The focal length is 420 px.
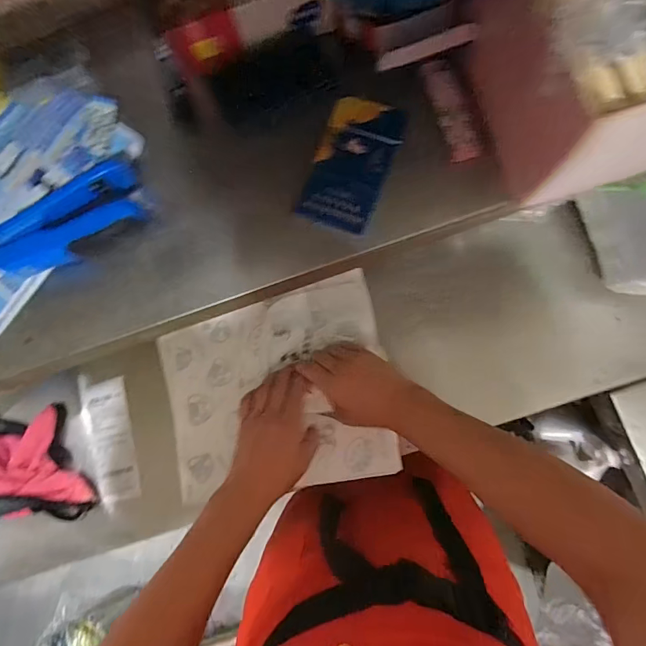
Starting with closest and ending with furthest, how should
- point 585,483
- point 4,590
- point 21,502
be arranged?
point 585,483 → point 21,502 → point 4,590

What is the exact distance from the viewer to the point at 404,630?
0.322 m

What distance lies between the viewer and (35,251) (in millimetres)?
324

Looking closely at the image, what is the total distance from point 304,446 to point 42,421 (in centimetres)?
40.2

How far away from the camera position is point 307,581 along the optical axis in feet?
1.382

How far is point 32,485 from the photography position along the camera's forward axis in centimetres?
57.6

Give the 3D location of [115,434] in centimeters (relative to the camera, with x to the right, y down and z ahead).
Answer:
(-30.1, 16.2, 60.8)

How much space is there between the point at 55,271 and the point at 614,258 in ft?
1.945

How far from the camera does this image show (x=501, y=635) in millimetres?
363

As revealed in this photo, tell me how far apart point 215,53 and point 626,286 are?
52.0 centimetres

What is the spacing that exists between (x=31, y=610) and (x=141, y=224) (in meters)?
1.583

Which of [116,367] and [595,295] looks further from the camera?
[116,367]

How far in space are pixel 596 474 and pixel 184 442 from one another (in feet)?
1.955

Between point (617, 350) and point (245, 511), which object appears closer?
point (245, 511)

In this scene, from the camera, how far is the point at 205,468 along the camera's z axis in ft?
1.788

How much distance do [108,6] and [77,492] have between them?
58.3 centimetres

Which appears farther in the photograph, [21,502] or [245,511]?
[21,502]

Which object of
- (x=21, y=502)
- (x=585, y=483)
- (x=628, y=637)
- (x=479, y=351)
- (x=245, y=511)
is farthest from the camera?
(x=479, y=351)

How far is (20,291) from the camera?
1.099ft

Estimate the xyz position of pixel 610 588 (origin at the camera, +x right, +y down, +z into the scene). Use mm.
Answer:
(189, 175, 276)

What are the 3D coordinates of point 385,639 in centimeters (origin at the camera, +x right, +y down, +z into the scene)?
(4.7, 23.7, 31.5)

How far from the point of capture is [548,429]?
680 millimetres

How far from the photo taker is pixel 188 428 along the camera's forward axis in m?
0.557
